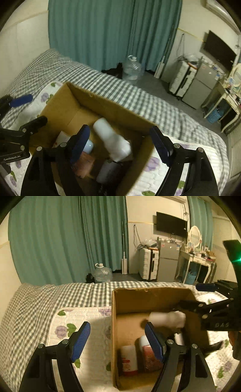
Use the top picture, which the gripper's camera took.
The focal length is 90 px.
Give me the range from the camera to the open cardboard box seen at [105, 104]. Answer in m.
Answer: 0.178
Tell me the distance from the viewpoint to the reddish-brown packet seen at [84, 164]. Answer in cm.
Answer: 15.7
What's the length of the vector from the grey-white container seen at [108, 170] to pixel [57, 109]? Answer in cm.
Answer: 17.4
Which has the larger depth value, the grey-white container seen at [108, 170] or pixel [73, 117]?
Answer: pixel [73, 117]
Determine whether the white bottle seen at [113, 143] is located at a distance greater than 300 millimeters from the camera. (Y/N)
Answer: N
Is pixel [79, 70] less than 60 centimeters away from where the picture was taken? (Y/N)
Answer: Y
